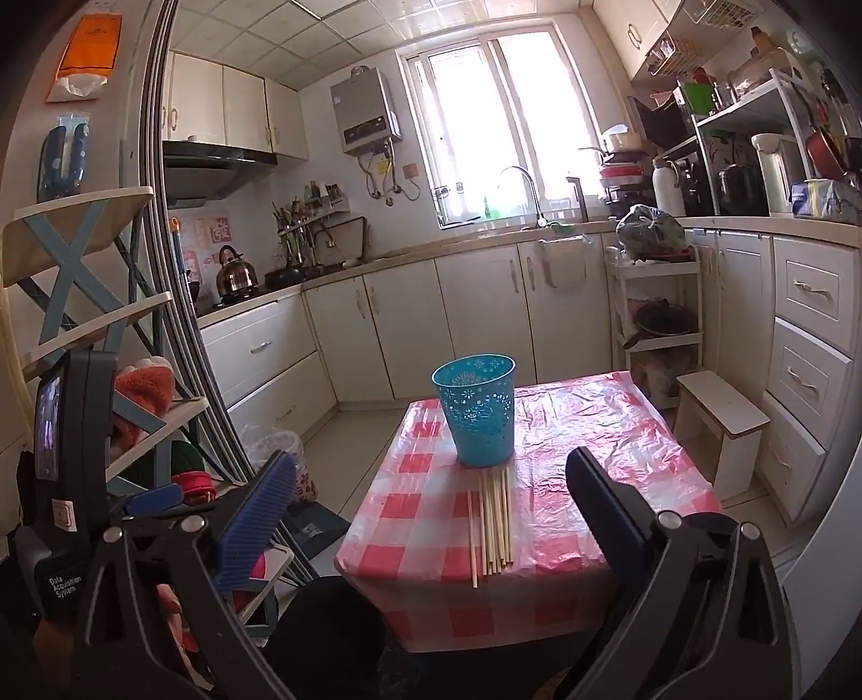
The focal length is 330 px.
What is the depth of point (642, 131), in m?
1.07
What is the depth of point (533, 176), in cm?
167.4
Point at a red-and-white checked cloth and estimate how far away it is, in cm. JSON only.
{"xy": [405, 550], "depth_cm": 38.2}
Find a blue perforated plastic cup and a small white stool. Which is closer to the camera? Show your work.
Blue perforated plastic cup: pixel (477, 428), depth ≈ 49.8 cm
Small white stool: pixel (710, 402), depth ≈ 71.2 cm
Compare the depths: 49.8 < 71.2
Closer to the camera: blue perforated plastic cup
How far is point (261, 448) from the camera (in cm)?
113.0
